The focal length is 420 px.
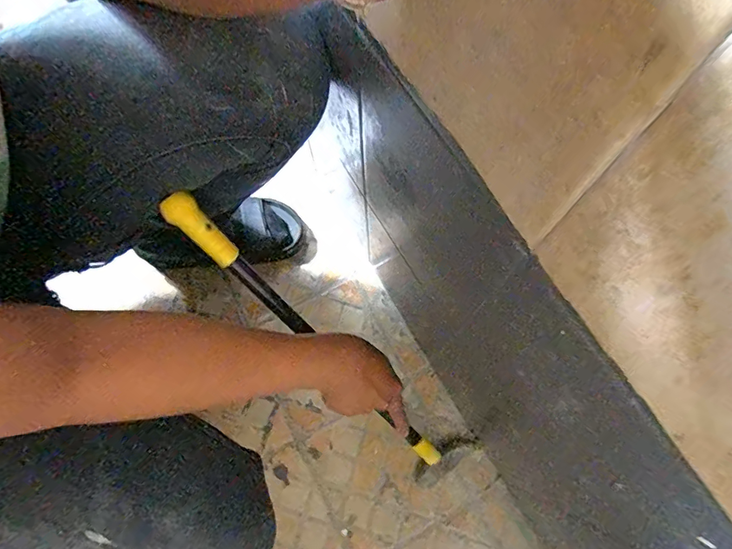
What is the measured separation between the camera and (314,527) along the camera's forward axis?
2.088 ft

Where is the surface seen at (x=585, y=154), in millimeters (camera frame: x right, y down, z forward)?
(82, -45, 159)

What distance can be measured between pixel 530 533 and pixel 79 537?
573 mm

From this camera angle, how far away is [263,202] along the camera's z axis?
2.485 feet

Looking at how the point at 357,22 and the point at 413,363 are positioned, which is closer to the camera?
the point at 357,22

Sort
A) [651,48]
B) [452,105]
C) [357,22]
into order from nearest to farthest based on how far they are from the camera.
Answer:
1. [651,48]
2. [452,105]
3. [357,22]

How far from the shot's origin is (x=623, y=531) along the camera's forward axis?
1.929ft

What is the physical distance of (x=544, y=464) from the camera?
24.63 inches

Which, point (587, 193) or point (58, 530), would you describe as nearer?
point (587, 193)

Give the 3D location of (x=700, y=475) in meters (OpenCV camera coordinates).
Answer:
(0.153, 0.092, 0.192)

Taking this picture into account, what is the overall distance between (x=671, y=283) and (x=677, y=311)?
0.042 ft

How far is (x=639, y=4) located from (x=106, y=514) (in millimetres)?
453

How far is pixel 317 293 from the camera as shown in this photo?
74.1 centimetres

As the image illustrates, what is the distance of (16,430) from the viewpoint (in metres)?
0.289

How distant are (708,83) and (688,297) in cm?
7.5

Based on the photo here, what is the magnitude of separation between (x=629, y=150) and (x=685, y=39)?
0.040 m

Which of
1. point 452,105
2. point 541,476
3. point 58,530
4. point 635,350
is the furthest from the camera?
point 541,476

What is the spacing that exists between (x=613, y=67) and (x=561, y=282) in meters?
0.114

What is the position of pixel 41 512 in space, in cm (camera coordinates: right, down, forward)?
(-24.1, 17.7, 31.9)

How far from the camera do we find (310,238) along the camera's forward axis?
2.503 ft

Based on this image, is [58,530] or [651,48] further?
[58,530]

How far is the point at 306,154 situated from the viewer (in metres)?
0.766

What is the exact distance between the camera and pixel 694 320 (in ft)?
0.494
